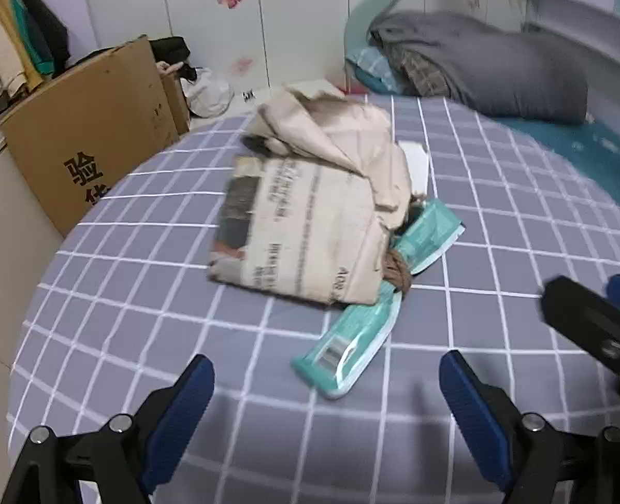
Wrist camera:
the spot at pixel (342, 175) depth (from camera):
18 centimetres
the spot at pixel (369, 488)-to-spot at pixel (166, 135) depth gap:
79 centimetres
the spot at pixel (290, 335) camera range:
16 centimetres
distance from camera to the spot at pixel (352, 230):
17 centimetres
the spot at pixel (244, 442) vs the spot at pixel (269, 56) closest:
the spot at pixel (244, 442)
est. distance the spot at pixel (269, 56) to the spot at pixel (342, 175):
141 centimetres
